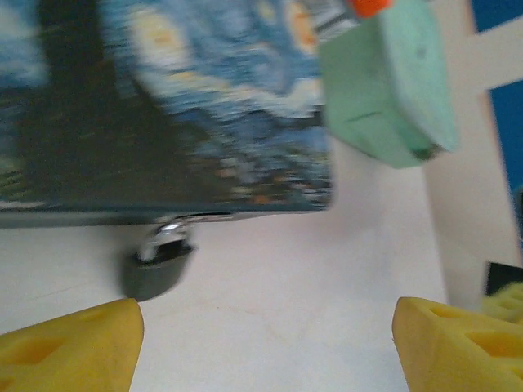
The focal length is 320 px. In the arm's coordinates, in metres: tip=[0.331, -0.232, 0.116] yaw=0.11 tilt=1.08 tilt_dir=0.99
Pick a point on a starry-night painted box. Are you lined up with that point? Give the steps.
Starry-night painted box: at (163, 106)
Going straight down, the gripper lands at: (208, 312)
Offset right in the image ≈ -0.027 m
Offset up in the image ≈ 0.067 m
Image right, in the arm's axes = (cos(yaw), sin(yaw)) = (cos(0.11), sin(0.11)) = (0.994, 0.110)
Image up, in the arm's axes = (-sin(yaw), cos(yaw)) = (-0.110, 0.994)
Move = offset right * image right + offset up * image up = -0.027 * (0.994, 0.110) + 0.067 * (-0.110, 0.994) = (-0.034, 0.064) m
Goal = tip + move = (0.331, -0.232) + (-0.034, 0.064) = (0.297, -0.168) m
Length of the move = sqrt((-0.034)^2 + 0.064^2) = 0.072 m
Lined up (within 0.02 m)? 0.072 >= 0.02, so no
